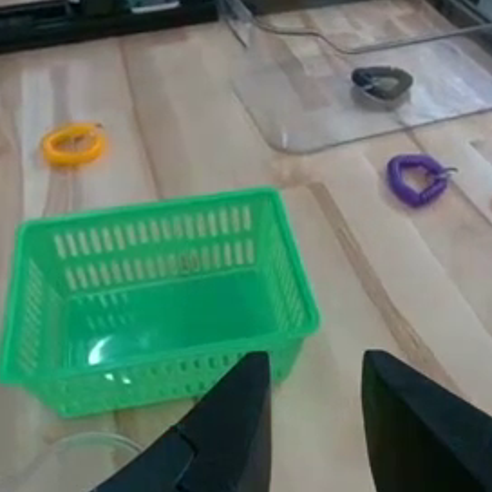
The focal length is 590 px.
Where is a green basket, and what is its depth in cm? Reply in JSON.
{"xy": [160, 286], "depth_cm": 37.5}
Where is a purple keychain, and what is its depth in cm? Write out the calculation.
Location: (416, 198)
Edges: (387, 166), (443, 192)
Apparent size = √((443 - 387)² + (192 - 166)²) = 62 px
Physical size ≈ 4.7 cm
Depth = focal length × physical size / apparent size = 590 × 4.7 / 62 = 44.7 cm
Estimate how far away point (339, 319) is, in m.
0.359
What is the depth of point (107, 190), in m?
0.447
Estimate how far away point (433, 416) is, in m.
0.079
